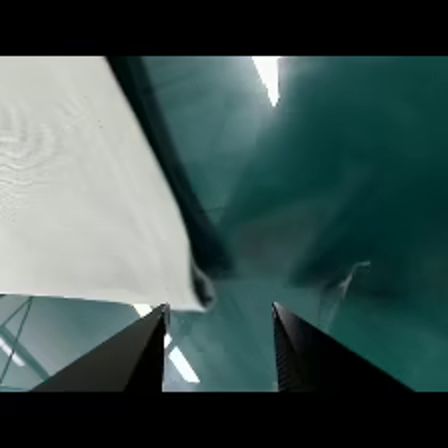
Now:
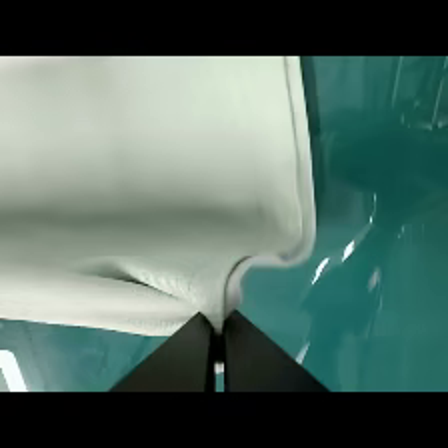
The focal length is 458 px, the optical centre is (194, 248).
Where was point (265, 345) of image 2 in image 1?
on the gripper
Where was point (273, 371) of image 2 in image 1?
on the gripper
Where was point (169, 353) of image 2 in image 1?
on the gripper
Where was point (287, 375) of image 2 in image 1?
on the gripper
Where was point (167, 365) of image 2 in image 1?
on the gripper
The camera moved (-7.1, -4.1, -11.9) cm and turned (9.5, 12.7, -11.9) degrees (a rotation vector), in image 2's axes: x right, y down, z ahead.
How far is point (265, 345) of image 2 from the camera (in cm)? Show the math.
Same point in image 1: it moves with the camera, so can't triangulate
Depth ≈ 13.3 cm
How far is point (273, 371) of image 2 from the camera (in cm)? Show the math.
Same point in image 1: it moves with the camera, so can't triangulate
Depth ≈ 11.6 cm
